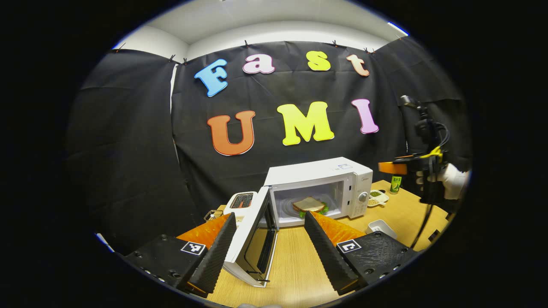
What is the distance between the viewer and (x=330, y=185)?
1.886ft

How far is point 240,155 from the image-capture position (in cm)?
79.3

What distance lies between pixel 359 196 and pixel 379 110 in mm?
827

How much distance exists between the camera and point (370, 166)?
79.1cm

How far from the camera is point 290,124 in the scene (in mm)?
793

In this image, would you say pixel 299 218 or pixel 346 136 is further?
pixel 346 136

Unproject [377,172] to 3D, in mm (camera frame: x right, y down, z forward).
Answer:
(782, 133, 788)

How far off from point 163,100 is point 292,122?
86.2cm

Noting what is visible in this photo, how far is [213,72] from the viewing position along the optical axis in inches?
28.87

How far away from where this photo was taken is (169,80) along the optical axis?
61.0 cm

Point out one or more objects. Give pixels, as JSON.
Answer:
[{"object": "table", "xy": [296, 261]}]

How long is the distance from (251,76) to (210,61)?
1.296 feet

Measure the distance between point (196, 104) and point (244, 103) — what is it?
33.4 centimetres

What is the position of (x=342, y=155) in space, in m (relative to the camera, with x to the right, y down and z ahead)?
(0.449, -0.009, 0.790)

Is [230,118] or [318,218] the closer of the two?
[318,218]

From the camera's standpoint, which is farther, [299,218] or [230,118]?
[230,118]

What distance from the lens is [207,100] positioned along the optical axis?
755 millimetres

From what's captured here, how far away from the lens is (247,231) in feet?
0.66
